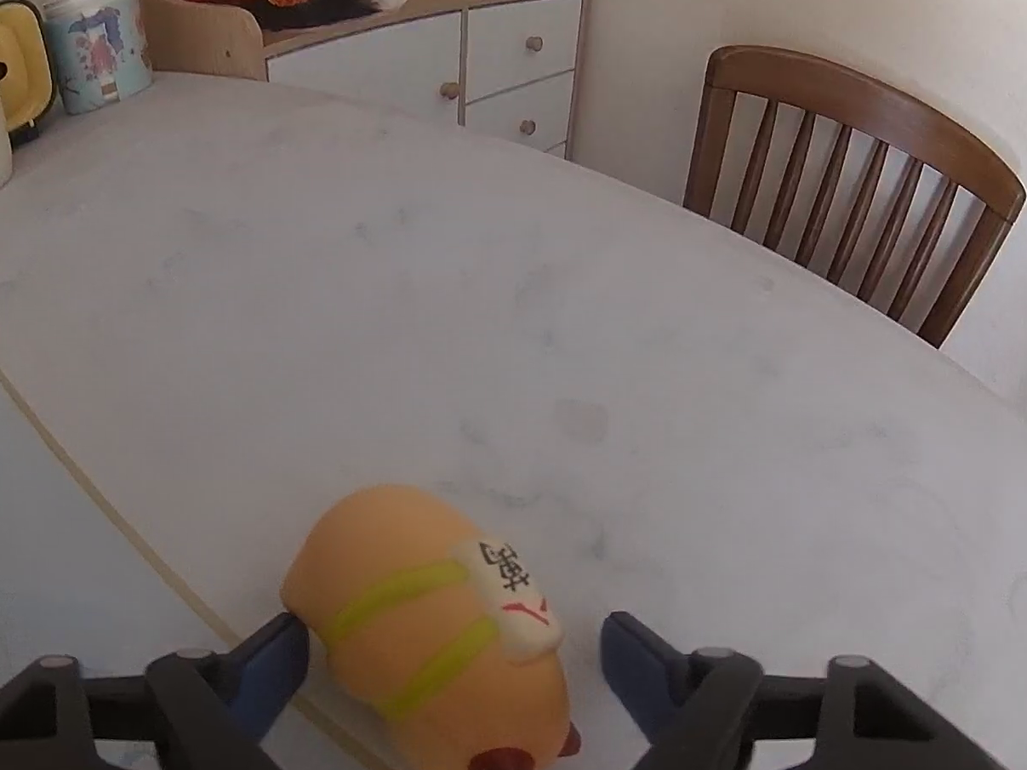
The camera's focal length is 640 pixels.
Could you tell me the width of the toy near (x=432, y=622) in meters?

0.045

